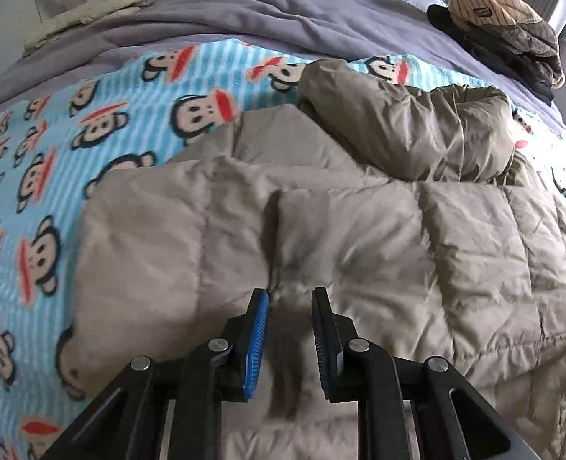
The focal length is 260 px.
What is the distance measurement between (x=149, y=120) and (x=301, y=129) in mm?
162

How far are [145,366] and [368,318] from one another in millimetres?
104

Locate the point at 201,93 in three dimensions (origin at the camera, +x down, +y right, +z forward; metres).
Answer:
(-0.147, -0.090, 0.243)

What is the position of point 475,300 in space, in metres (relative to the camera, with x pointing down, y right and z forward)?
(0.043, 0.115, 0.120)

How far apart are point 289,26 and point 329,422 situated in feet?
1.491

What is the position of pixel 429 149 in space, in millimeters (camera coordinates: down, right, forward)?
(-62, 111, 168)

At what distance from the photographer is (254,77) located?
0.254 m

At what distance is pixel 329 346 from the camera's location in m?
0.080

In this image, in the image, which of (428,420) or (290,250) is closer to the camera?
(428,420)

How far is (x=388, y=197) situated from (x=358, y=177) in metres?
0.029

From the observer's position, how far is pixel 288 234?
0.452 ft

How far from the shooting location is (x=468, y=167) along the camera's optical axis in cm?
17.4

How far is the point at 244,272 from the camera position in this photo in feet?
0.465

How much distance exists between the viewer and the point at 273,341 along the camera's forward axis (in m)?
0.123

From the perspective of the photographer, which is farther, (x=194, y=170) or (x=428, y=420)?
(x=194, y=170)

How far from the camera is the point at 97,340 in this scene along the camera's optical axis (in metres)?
0.114

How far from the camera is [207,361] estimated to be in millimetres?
70

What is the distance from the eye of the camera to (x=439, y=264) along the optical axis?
13.1 cm

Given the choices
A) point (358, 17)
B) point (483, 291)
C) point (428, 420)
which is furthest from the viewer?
point (358, 17)

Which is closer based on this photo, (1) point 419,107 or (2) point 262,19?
(1) point 419,107

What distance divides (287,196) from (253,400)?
0.114 m

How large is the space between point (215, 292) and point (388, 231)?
0.103 meters

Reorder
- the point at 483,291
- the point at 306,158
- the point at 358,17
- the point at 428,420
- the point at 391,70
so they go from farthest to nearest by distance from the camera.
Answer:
the point at 358,17
the point at 391,70
the point at 306,158
the point at 483,291
the point at 428,420
